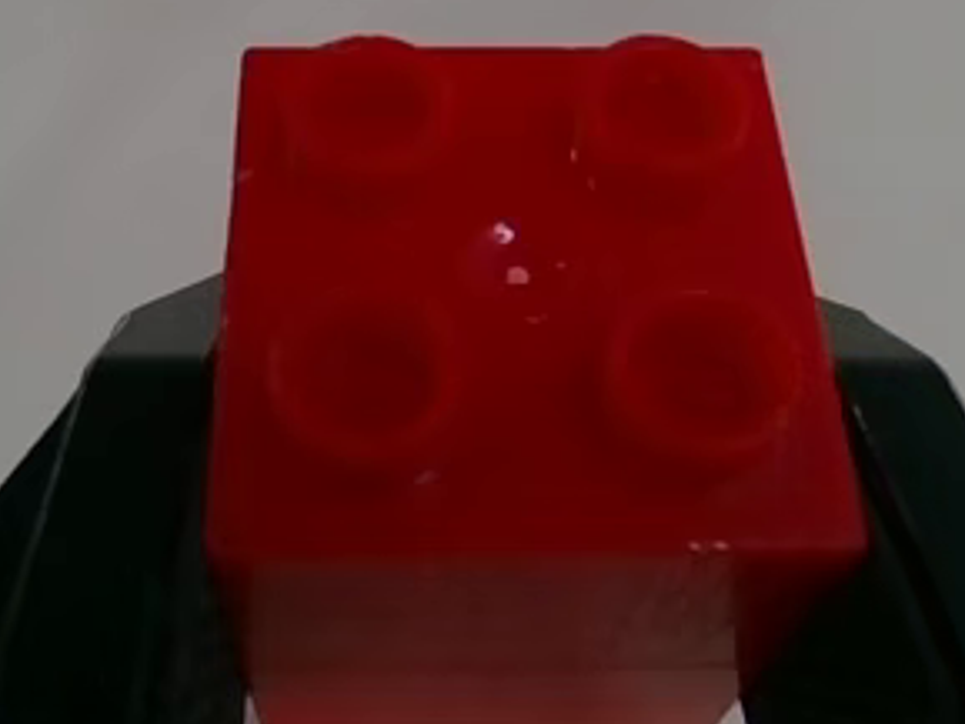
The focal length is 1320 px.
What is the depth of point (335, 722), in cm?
8.4
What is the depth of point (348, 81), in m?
0.078
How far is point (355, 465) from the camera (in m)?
0.063
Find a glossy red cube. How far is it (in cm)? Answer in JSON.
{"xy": [535, 492], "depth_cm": 6.4}
